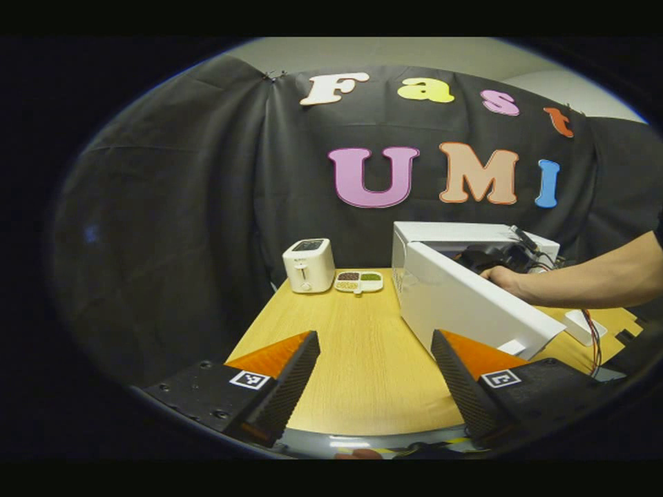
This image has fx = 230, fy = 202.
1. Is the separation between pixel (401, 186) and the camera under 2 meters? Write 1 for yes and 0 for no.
1
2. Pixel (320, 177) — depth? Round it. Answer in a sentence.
Pixel (320, 177) sits 0.78 meters from the camera.
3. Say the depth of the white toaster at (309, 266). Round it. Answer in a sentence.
The camera is separated from the white toaster at (309, 266) by 0.65 meters.
